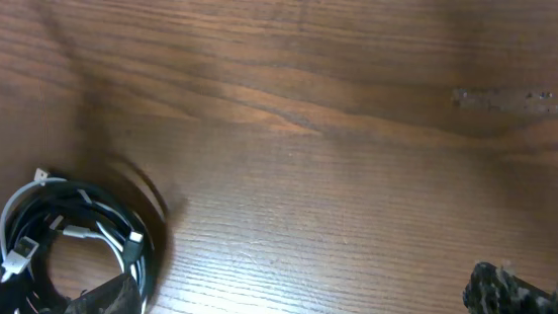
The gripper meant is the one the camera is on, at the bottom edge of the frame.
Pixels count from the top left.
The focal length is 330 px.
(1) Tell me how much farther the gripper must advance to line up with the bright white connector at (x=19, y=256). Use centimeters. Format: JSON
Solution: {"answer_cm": 12.9}
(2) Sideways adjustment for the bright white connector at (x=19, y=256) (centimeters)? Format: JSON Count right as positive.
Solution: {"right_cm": -21.2}
